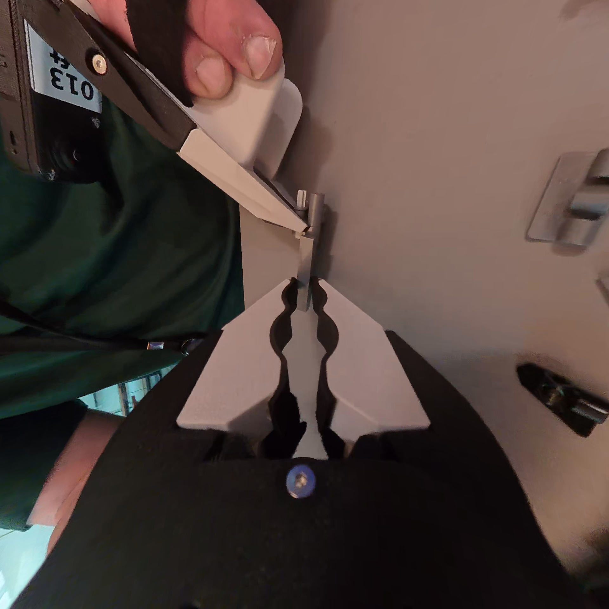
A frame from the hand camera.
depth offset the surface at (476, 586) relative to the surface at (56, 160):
-0.116 m.
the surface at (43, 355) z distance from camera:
0.218 m.
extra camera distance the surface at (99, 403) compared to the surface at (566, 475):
2.352 m.
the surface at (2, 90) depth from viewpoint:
0.134 m.
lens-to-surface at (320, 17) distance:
0.134 m.
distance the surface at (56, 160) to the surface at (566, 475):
0.286 m.
